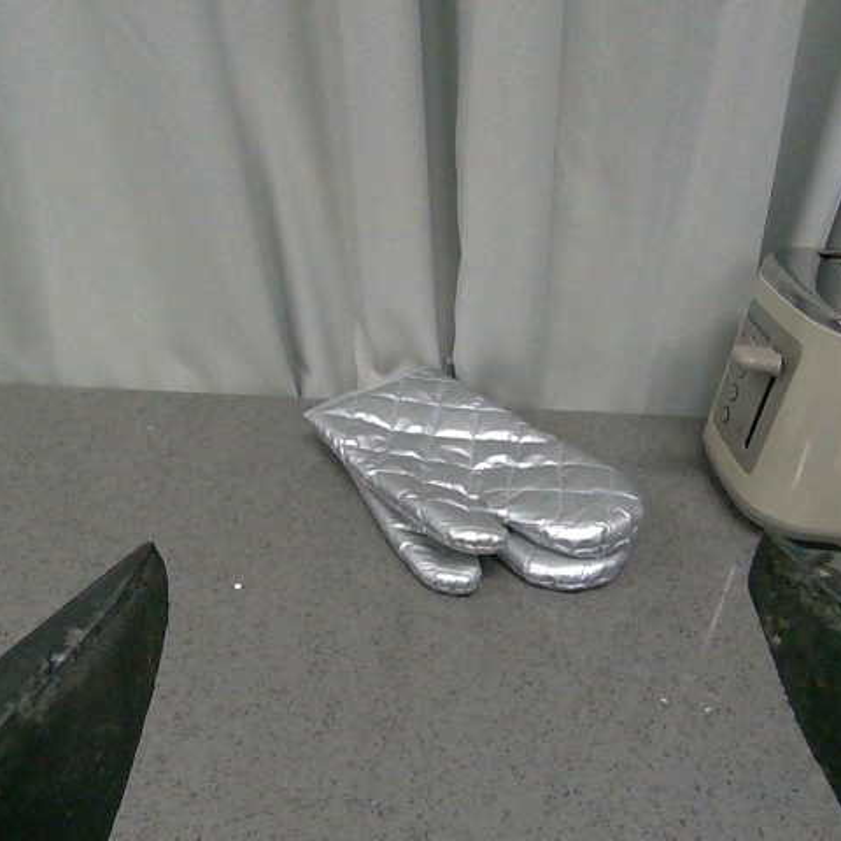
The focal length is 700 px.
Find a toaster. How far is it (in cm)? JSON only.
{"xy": [827, 416], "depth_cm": 47.2}
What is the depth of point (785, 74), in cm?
52.2
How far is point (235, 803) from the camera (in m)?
0.357
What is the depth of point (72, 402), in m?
0.683
